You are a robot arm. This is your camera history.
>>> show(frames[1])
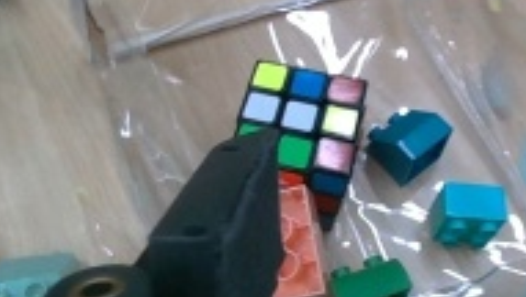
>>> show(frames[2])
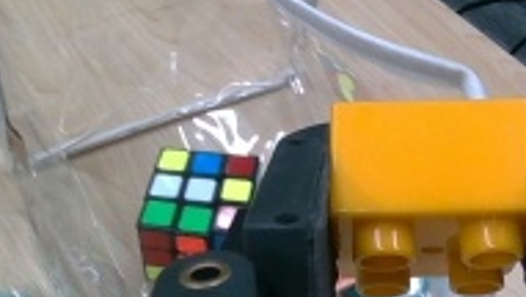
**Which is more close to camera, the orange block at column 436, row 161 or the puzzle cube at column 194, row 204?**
the orange block

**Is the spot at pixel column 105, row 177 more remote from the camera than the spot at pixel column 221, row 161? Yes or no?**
yes

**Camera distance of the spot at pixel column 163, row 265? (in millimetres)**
about 342mm

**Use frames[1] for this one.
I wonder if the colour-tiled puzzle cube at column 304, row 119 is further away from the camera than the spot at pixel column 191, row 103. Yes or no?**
no

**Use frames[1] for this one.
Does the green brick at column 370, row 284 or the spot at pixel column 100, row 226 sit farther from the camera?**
the spot at pixel column 100, row 226

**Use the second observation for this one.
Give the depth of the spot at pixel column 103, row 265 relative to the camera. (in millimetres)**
about 369mm

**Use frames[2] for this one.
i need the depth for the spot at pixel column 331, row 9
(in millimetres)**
about 543mm

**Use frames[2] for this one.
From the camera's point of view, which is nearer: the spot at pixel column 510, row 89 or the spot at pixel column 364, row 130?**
the spot at pixel column 364, row 130

